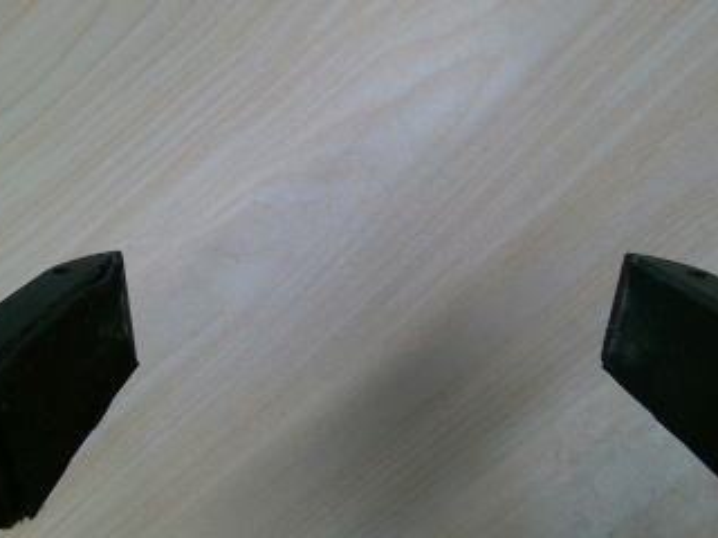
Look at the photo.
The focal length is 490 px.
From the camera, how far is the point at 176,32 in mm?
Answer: In camera coordinates, the point at 176,32 has a depth of 195 millimeters.
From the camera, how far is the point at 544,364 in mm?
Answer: In camera coordinates, the point at 544,364 has a depth of 151 millimeters.
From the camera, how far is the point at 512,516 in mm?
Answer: In camera coordinates, the point at 512,516 has a depth of 145 millimeters.
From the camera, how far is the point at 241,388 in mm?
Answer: In camera coordinates, the point at 241,388 has a depth of 165 millimeters.
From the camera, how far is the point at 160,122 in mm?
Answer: In camera coordinates, the point at 160,122 has a depth of 189 millimeters.
